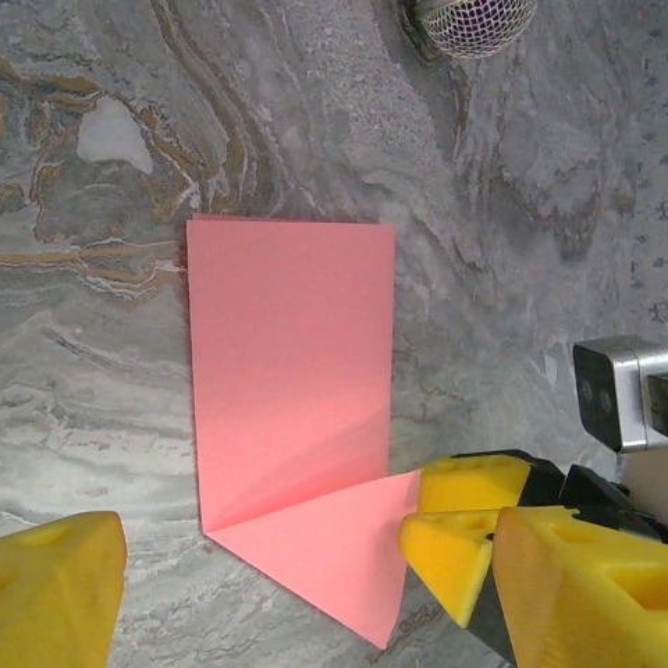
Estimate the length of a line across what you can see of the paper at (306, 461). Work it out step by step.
Actual size ≈ 14.7 cm
Opposite edges: (296, 221), (312, 602)
Size in pixels = √((312 − 296)² + (602 − 221)²) = 381 px
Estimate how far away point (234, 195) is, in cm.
17.5
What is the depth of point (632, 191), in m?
0.553
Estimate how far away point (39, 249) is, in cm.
13.2
